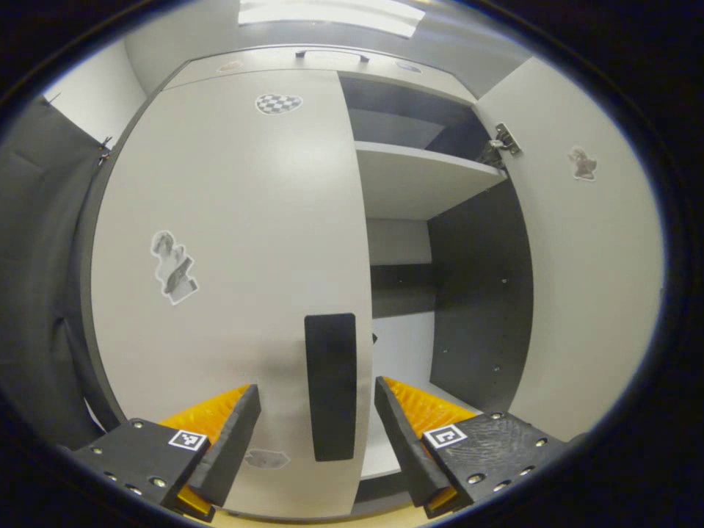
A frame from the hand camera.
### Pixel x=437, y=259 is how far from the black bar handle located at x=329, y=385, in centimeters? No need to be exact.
43 cm.

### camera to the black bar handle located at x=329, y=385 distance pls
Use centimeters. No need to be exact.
12 cm.

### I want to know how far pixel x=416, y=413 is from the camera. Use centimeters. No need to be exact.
10 cm.

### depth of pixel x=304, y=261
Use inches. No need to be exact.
7 in.

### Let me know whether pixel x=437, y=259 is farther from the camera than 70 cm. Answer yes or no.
No.

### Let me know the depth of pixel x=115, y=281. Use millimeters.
126 mm.

